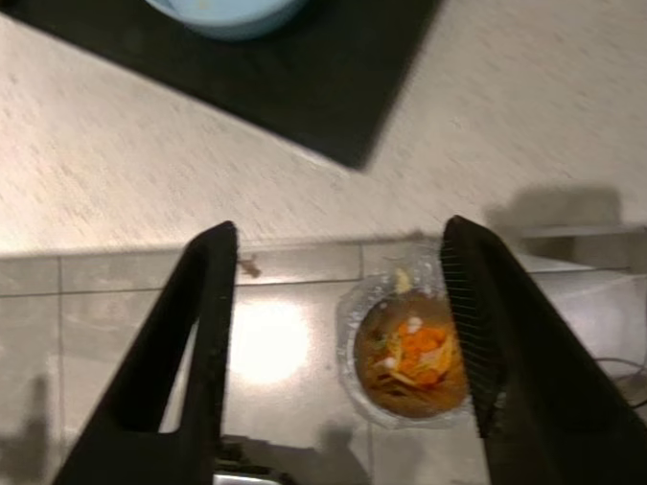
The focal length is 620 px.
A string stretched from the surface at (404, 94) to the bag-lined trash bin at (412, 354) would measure 62.1 cm.
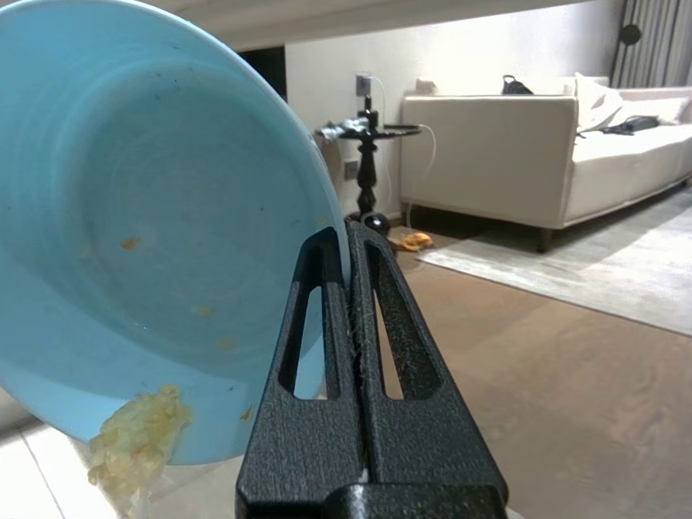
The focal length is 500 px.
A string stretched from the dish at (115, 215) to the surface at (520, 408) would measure 132.5 cm.
